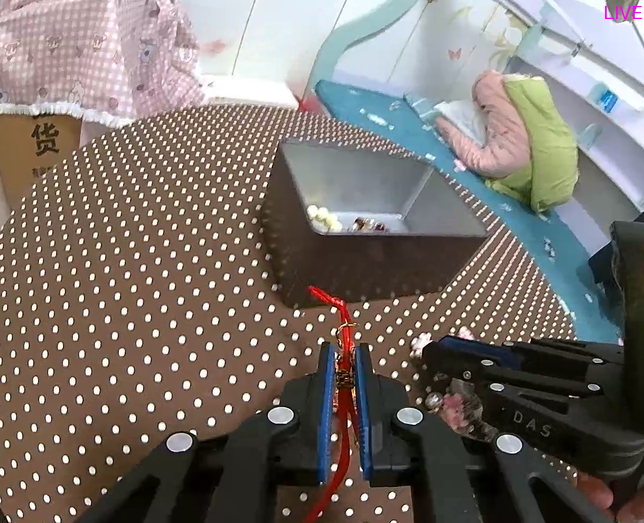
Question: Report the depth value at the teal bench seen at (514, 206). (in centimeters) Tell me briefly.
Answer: Around 120 cm.

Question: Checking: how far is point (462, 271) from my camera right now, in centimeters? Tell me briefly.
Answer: Estimated at 29 cm.

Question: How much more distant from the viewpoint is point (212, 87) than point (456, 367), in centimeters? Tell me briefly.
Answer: About 99 cm further away.

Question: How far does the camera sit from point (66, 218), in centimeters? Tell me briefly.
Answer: Estimated at 19 cm.

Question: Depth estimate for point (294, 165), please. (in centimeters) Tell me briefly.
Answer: The camera is 23 cm from point (294, 165).

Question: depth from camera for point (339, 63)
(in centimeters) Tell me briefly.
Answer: Somewhere near 138 cm.

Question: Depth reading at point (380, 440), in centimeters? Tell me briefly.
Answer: It's roughly 7 cm from the lens.

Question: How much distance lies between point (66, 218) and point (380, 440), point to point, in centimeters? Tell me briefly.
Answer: Around 26 cm, point to point.

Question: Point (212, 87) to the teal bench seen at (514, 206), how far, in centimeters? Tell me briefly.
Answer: Just about 137 cm.

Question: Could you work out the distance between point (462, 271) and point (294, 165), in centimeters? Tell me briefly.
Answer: Straight line: 18 cm.

